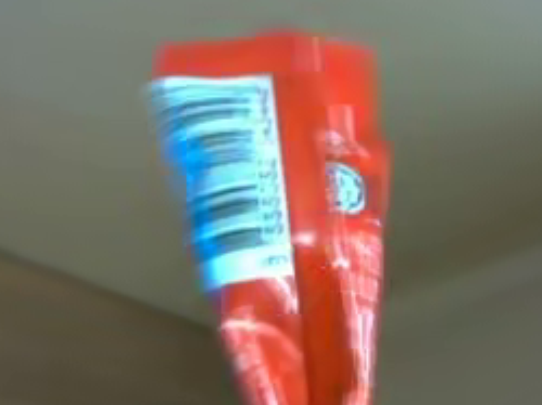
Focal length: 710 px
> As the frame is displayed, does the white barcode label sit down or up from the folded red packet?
up
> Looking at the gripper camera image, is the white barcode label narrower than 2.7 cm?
Yes.
